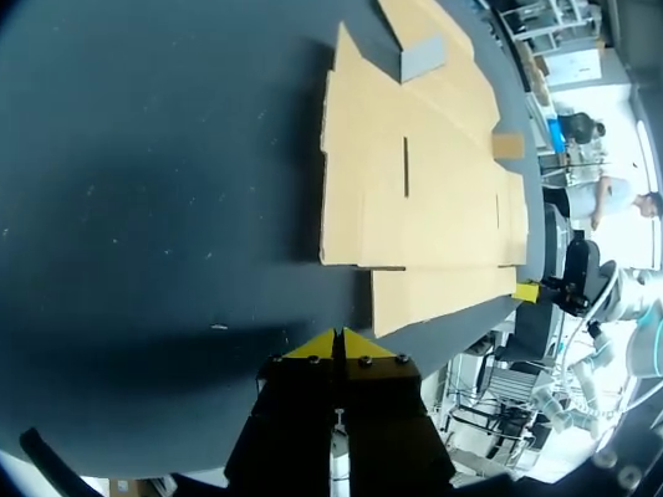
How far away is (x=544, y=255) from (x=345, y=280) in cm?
72.4

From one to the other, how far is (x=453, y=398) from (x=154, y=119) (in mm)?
2022

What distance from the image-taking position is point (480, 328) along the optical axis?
0.258 m

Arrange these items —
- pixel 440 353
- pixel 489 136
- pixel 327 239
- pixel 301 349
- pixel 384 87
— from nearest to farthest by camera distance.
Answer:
pixel 301 349 < pixel 327 239 < pixel 384 87 < pixel 440 353 < pixel 489 136

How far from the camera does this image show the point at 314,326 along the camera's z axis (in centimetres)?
12.8

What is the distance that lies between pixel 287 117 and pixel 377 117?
0.067 metres

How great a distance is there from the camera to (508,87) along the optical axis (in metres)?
0.423

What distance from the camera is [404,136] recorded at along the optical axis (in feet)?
0.560

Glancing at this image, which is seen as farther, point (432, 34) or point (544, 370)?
point (544, 370)

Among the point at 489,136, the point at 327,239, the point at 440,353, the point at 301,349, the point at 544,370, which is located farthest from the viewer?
the point at 544,370

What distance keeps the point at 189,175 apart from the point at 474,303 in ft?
0.852

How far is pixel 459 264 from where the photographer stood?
0.708 ft

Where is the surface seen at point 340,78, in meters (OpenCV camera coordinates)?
(0.004, -0.085, 0.112)

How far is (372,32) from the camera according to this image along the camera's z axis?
155 mm

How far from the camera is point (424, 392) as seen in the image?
149.8cm

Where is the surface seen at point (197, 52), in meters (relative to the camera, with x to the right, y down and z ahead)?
(-0.065, -0.092, 0.086)

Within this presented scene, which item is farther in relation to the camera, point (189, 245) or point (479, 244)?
point (479, 244)

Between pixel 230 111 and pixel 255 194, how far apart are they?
4.1cm

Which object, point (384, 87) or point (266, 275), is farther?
point (384, 87)

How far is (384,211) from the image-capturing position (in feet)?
0.516

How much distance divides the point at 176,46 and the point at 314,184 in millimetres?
103

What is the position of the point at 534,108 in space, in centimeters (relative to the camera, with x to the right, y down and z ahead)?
(115.7, -79.2, 99.9)

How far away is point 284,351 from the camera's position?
0.387 feet
